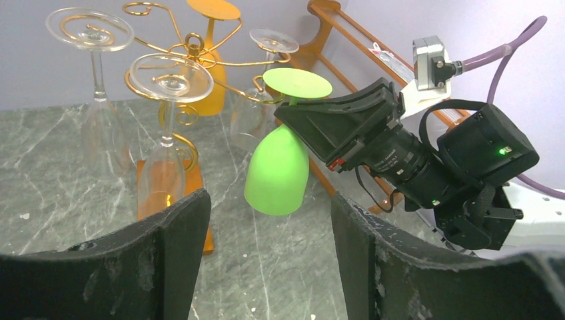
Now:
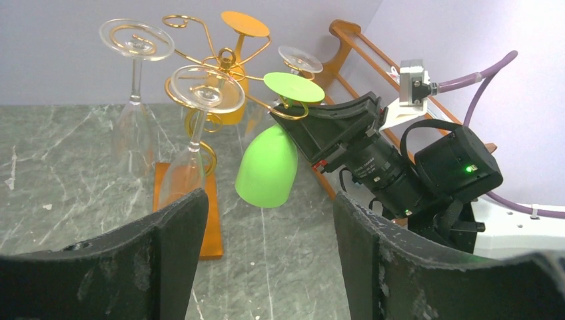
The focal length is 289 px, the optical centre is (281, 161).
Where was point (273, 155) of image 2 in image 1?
moved
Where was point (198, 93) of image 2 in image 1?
[162, 83]
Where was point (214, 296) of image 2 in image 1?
[208, 292]
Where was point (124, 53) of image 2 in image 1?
[79, 45]
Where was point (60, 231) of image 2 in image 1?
[40, 240]
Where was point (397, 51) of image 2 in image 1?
[379, 26]
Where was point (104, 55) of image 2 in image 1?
[71, 52]
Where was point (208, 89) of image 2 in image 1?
[173, 77]
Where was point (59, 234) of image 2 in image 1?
[40, 243]
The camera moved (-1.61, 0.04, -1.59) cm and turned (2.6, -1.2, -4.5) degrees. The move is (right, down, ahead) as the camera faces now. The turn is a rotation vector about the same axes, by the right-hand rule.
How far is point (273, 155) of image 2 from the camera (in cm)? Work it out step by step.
Same point in image 1: it moved, so can't triangulate
Estimated depth ≈ 36.6 cm
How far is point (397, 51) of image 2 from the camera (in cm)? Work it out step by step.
Same point in image 1: (379, 26)
Lens distortion: small
Without the rotation = (379, 26) rotated by (-2.6, 1.2, 4.5) degrees = (394, 49)
Parallax in x = 394 − 397 = -3 px, too small to triangulate
Estimated depth ≈ 81.0 cm
